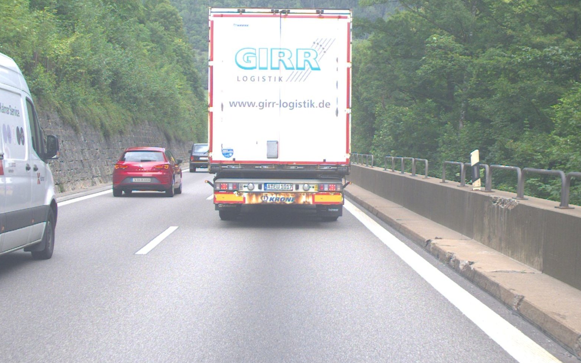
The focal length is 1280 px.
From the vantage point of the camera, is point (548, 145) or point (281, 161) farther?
point (548, 145)

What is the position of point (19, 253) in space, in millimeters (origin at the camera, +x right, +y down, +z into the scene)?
(-2991, 785, 14143)

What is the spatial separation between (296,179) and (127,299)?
13525 mm

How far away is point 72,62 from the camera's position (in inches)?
1732

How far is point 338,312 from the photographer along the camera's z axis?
11743 millimetres

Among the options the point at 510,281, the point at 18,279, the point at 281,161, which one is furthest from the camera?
the point at 281,161

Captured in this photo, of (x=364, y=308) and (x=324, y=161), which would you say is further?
(x=324, y=161)

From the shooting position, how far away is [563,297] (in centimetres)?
1190

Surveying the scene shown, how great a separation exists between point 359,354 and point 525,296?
2.91 meters

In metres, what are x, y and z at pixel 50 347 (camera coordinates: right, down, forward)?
(-1.80, 1.23, 9.61)

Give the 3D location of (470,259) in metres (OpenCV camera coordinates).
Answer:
(2.21, 0.95, 15.73)

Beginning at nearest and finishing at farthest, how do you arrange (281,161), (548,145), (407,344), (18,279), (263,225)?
(407,344)
(18,279)
(281,161)
(263,225)
(548,145)

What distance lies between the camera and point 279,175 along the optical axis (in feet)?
84.5

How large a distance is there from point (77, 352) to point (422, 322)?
328cm

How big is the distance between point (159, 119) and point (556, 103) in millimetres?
30601

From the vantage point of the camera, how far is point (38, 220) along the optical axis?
584 inches

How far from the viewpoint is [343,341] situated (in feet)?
33.3

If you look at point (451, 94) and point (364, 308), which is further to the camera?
point (451, 94)

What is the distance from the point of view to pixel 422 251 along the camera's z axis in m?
18.6

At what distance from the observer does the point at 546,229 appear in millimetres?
14410

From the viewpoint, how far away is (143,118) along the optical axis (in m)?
60.3

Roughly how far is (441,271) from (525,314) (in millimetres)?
4065

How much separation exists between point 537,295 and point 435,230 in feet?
30.0
